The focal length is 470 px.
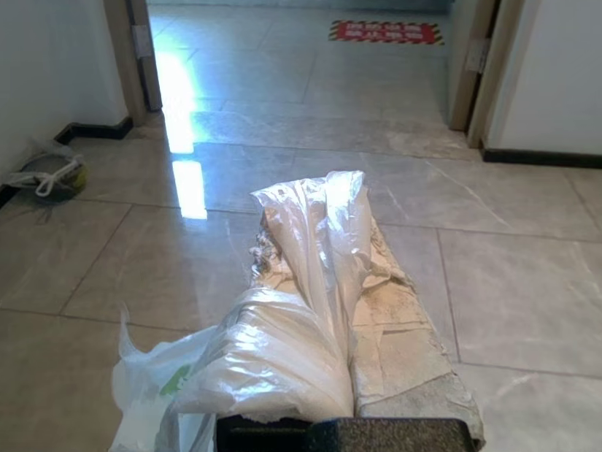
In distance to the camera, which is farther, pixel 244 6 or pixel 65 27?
pixel 244 6

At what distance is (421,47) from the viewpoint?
97.29 inches

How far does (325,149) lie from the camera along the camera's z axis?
1560mm

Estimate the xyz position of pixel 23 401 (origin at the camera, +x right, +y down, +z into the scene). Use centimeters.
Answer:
(-49.8, 31.5, 81.9)

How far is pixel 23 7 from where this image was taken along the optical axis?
4.237 ft

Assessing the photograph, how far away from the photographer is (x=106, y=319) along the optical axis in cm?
97.4

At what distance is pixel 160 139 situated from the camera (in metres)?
1.60

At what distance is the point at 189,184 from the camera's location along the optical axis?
54.46 inches

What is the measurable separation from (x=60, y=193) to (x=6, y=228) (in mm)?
180

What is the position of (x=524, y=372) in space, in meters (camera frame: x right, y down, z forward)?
(0.415, 0.274, 0.903)

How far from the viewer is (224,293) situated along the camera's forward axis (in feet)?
3.41

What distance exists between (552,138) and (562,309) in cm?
64.8

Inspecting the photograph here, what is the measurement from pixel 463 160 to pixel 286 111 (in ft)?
2.22

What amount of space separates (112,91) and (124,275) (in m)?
0.76

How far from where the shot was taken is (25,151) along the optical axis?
1.37 m

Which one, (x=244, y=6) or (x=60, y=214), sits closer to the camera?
(x=60, y=214)

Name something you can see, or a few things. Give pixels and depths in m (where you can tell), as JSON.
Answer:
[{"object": "hallway", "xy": [539, 293], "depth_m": 1.067}, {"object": "trash bag", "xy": [276, 353]}, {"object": "doorway", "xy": [298, 52], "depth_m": 2.357}]
